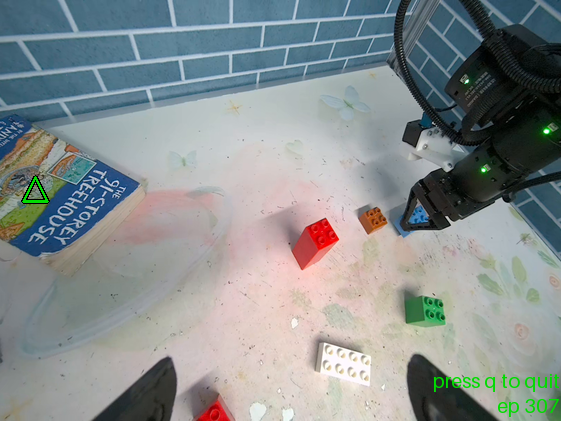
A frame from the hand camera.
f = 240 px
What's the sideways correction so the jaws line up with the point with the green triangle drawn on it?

30.2 centimetres left

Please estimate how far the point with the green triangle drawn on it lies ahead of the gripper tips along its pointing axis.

20.4 centimetres

